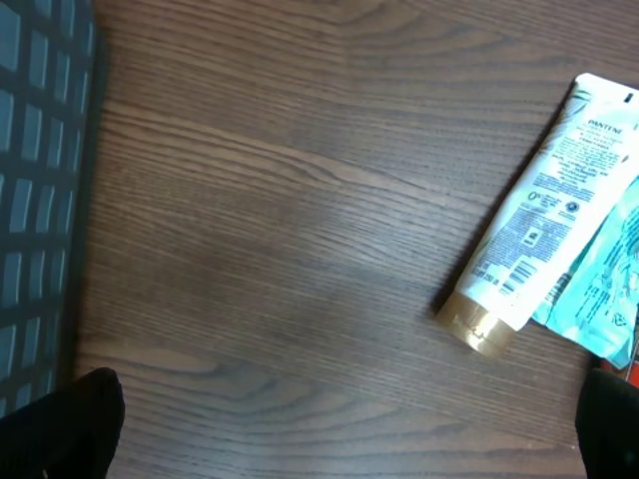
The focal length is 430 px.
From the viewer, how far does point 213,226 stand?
0.31 metres

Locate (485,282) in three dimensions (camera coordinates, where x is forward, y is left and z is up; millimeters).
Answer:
(271, -106, -28)

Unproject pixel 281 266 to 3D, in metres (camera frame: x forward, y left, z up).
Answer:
(0.312, 0.027, -0.020)

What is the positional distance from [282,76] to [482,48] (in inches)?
5.83

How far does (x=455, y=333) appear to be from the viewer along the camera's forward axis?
10.68 inches

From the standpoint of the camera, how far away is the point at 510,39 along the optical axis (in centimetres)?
31.1

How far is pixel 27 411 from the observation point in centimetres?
7.5

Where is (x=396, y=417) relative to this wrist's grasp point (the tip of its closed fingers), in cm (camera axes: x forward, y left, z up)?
(21.5, -5.2, -9.5)

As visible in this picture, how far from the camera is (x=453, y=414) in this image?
310mm

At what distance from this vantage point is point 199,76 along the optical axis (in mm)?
314

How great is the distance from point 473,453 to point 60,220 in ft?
1.05

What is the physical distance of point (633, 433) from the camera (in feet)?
0.23

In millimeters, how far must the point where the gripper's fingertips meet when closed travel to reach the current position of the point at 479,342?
194

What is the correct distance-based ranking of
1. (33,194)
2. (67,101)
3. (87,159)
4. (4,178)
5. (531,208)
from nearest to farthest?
(4,178) → (33,194) → (67,101) → (531,208) → (87,159)

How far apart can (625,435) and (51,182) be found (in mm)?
280

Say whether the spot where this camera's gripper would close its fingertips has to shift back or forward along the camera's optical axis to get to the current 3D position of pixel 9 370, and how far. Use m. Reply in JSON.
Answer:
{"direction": "forward", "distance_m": 0.138}

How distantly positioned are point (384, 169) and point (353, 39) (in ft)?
0.32

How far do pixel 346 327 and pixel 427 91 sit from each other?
0.598 feet

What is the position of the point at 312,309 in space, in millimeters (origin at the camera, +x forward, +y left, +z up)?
(312, 5, -50)

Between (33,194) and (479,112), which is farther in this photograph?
(479,112)

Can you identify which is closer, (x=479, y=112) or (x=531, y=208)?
(x=531, y=208)

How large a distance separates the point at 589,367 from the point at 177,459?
308 mm

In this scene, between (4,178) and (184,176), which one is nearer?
(4,178)

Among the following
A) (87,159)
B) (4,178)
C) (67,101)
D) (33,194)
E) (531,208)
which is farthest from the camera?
(87,159)

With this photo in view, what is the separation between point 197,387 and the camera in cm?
31.3

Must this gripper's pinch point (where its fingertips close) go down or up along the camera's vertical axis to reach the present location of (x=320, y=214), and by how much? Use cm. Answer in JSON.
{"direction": "up", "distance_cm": 5.2}

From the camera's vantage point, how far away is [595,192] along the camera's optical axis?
26.7 cm
